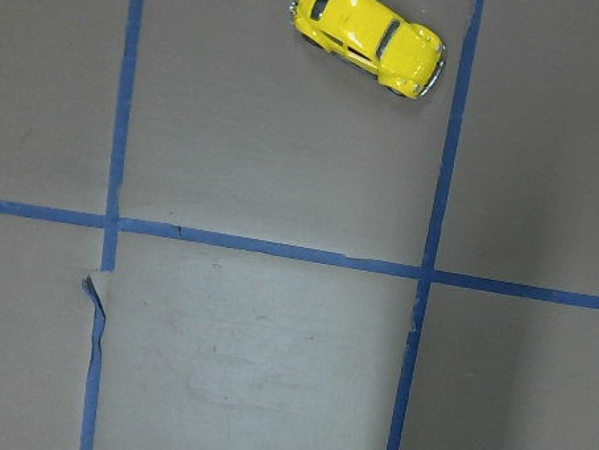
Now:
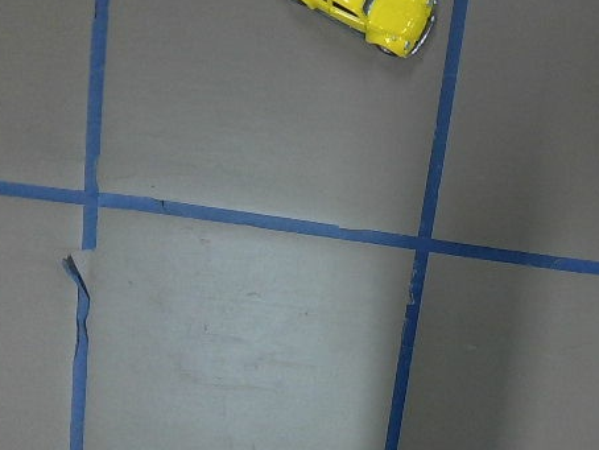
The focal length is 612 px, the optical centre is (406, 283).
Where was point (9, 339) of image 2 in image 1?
[27, 354]
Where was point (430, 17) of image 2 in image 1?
[439, 62]
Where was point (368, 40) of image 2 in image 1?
[380, 82]
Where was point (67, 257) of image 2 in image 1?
[87, 278]
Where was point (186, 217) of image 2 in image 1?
[201, 242]
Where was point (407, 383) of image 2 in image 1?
[406, 407]
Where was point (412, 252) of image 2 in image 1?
[414, 282]
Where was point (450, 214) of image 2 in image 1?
[452, 247]
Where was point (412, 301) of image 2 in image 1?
[413, 328]
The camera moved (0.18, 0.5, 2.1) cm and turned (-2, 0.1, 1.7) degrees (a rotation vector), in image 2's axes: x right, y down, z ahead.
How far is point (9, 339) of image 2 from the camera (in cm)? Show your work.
Same point in image 1: (27, 354)
Lens distortion: small
Without the rotation = (27, 354) rotated by (2, -0.1, -1.7) degrees = (29, 344)
Shift in x = 29 - 9 = 20 px
Pixels from centre = 29 - 406 = -377 px
Depth = (focal length · move right - pixels from centre · move ahead) / shift = (612 · 0.18 - (-377) · 2.1) / 20 = (110.16 - (-791.7)) / 20 = 901.86 / 20 = 45.1 cm
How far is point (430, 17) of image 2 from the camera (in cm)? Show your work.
Same point in image 1: (439, 62)
Lens distortion: small
Without the rotation = (439, 62) rotated by (2, -0.1, -1.7) degrees = (431, 37)
Shift in y = 37 - 17 = 20 px
Pixels from centre = 37 - 283 = -246 px
Depth = (focal length · move down - pixels from centre · move ahead) / shift = (612 · 0.5 - (-246) · 2.1) / 20 = (306 - (-516.6)) / 20 = 822.6 / 20 = 41.1 cm
